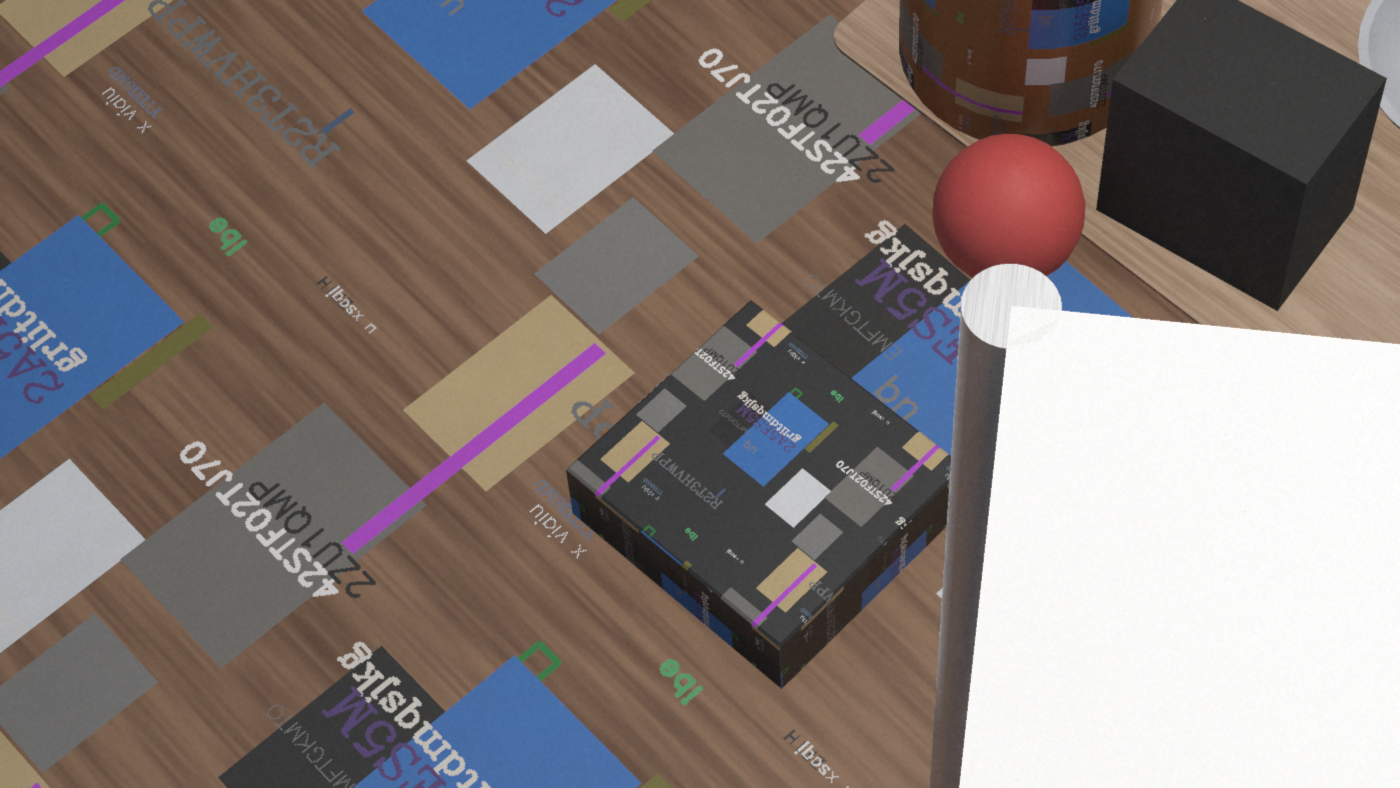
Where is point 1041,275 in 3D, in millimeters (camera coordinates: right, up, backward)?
(62, 22, -567)

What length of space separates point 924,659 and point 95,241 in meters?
0.287

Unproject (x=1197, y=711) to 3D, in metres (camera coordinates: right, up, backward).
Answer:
(0.083, -0.053, -0.522)

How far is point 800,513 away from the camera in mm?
864

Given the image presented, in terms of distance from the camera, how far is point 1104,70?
3.027 feet

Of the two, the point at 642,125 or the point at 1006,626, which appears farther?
the point at 642,125

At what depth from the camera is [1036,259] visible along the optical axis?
90.2 centimetres

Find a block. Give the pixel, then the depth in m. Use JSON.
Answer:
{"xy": [1237, 144], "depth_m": 0.873}

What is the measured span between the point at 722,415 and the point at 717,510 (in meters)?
0.030

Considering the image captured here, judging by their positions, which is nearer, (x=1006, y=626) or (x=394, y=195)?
(x=1006, y=626)

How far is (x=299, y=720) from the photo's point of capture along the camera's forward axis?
0.868 meters

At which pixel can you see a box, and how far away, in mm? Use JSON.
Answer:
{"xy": [764, 492], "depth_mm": 868}

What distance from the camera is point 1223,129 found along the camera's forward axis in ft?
2.872

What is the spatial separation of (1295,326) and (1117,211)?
2.49 inches

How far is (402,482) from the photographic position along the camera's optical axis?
0.906 metres

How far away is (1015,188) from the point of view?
89.5cm

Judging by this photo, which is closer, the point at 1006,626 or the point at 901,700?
the point at 1006,626

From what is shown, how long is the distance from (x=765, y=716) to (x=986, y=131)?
0.199 metres

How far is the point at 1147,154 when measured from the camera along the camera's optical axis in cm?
90.3
